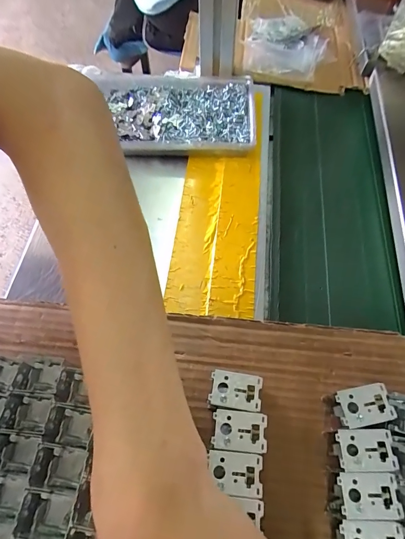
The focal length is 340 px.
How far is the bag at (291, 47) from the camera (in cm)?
47.6
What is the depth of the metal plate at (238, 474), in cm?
19.7
